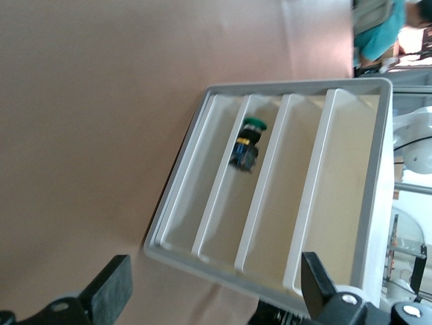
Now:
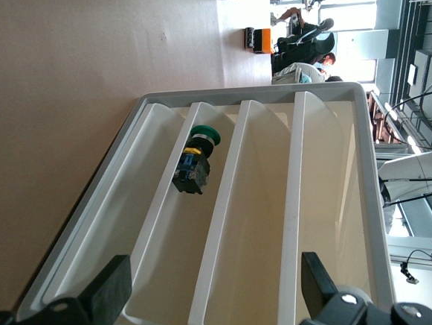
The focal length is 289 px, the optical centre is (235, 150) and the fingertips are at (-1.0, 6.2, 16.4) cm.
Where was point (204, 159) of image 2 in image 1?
[252, 146]
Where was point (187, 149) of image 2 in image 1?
[239, 139]
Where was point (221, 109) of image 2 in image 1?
[269, 99]
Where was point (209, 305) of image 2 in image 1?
[247, 257]
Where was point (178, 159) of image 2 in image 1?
[233, 147]
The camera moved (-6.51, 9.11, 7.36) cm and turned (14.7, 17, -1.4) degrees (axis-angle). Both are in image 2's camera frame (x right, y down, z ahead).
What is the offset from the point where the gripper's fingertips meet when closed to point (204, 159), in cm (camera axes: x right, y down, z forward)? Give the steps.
In image 1: (252, 146)
Lens distortion: small
Corrected for the turn = (252, 146) rotated by (-14.7, -17, 1.4) degrees = (163, 222)
Parallax in y = 222 − 159 = 63 px
Pixels from centre = 222 − 150 = 72 px
Depth = (focal length × move down − pixels from centre × move ahead) ÷ parallax = (289 × 9.11 − 72 × 7.36) ÷ 63 = (2632.79 − 529.92) ÷ 63 = 2102.87 ÷ 63 = 33.4 cm
Right of the camera = (x − centre x) × depth ÷ focal length = (204 − 235) × 33.4 ÷ 289 = -3.6 cm
Down from the camera = (y − centre y) × depth ÷ focal length = (159 − 150) × 33.4 ÷ 289 = 1.0 cm
From the fingertips = (right, down, depth) − fingertips = (-3.6, 1.0, 33.4) − (-1.0, 6.2, 16.4) = (-2.6, -5.2, 17.0) cm
Would the fingertips close on that exact spot? no
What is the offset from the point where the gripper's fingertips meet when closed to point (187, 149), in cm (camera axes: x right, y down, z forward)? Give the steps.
In image 1: (239, 139)
Lens distortion: small
Corrected for the turn = (239, 139) rotated by (-14.7, -17, 1.4) degrees = (149, 215)
Parallax in y = 215 − 149 = 66 px
Pixels from centre = 215 − 150 = 65 px
Depth = (focal length × move down − pixels from centre × move ahead) ÷ parallax = (289 × 9.11 − 65 × 7.36) ÷ 66 = (2632.79 − 478.4) ÷ 66 = 2154.39 ÷ 66 = 32.6 cm
Right of the camera = (x − centre x) × depth ÷ focal length = (187 − 235) × 32.6 ÷ 289 = -5.4 cm
Down from the camera = (y − centre y) × depth ÷ focal length = (149 − 150) × 32.6 ÷ 289 = -0.1 cm
From the fingertips = (right, down, depth) − fingertips = (-5.4, -0.1, 32.6) − (-1.0, 6.2, 16.4) = (-4.4, -6.3, 16.2) cm
Would the fingertips close on that exact spot? no
